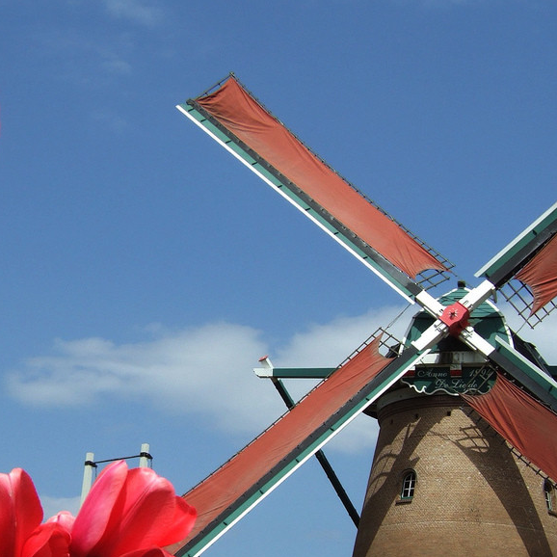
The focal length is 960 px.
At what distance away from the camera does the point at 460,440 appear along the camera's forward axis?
17.3 metres

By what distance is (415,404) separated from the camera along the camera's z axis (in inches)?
704

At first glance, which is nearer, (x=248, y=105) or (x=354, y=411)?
(x=354, y=411)

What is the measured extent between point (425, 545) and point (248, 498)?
3490 millimetres

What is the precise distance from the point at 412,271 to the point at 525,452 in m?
4.01

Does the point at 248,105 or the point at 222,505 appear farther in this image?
the point at 248,105

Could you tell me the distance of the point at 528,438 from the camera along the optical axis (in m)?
16.1

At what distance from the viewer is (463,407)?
57.8 feet

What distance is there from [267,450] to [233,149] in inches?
243

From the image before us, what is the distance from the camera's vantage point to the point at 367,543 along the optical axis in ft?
58.4

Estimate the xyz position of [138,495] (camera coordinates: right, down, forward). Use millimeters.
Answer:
(-203, 315, 1390)

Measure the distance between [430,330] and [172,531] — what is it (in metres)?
16.0

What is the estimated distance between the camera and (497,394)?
16.5 meters

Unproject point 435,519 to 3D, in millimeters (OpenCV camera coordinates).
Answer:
(2779, 4280, 16858)

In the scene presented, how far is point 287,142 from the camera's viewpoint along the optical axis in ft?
64.0

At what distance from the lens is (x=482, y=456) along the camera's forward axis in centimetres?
1723

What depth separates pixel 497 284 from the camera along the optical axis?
1756 centimetres

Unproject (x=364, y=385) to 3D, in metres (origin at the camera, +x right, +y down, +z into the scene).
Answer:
(1.53, 1.90, 16.88)

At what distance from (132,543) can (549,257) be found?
16607mm

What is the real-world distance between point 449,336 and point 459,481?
258 centimetres
